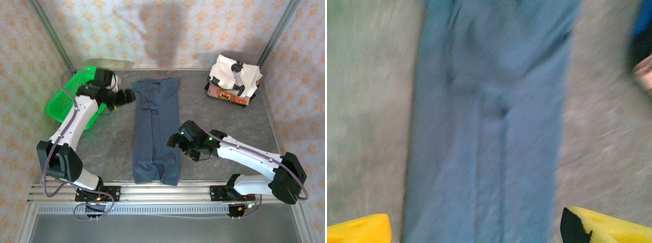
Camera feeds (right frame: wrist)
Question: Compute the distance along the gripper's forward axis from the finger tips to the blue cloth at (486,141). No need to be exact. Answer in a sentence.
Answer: Looking down the gripper's axis, the fingertips are behind the blue cloth at (486,141) by 8 inches.

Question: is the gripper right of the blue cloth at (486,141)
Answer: no

